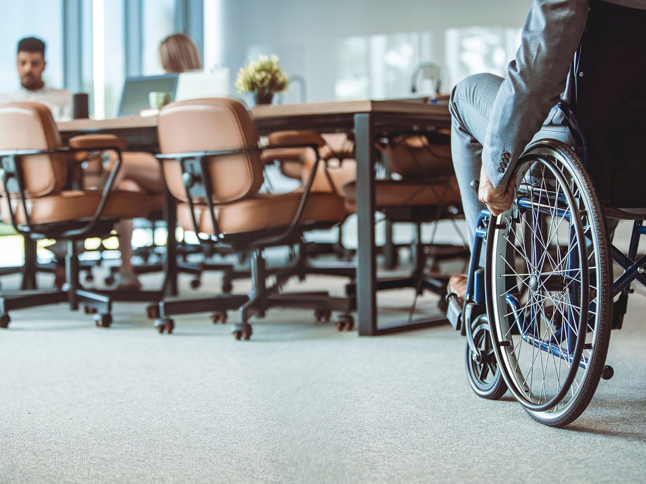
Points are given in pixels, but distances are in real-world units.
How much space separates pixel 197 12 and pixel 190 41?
4373mm

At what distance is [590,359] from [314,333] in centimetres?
140

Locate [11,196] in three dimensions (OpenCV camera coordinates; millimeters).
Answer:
(-1237, -183, 2778)

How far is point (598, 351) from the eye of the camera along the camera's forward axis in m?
1.23

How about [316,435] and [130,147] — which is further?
[130,147]

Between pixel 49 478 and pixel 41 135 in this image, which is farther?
pixel 41 135

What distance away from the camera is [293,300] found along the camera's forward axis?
2659 mm

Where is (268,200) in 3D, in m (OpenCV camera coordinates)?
(-0.19, -0.14, 2.41)

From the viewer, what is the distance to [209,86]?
350 centimetres

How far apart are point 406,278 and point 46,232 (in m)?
1.48

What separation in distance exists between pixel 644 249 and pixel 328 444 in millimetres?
4289

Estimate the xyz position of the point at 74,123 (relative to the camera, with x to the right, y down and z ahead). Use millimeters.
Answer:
(-1045, -497, 2946)

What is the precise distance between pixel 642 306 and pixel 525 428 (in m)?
1.82

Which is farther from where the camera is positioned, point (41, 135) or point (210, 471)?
point (41, 135)

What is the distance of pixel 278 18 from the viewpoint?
8339mm

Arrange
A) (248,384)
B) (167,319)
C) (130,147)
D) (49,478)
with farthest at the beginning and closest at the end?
(130,147) > (167,319) > (248,384) > (49,478)

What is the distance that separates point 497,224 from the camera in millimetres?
1538

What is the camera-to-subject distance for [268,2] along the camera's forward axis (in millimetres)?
8345

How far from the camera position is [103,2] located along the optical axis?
21.8ft

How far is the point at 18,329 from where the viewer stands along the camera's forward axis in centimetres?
273

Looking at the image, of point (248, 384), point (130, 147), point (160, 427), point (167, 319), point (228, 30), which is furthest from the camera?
point (228, 30)

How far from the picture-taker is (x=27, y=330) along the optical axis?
8.92 ft

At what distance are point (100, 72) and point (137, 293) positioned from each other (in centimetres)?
427
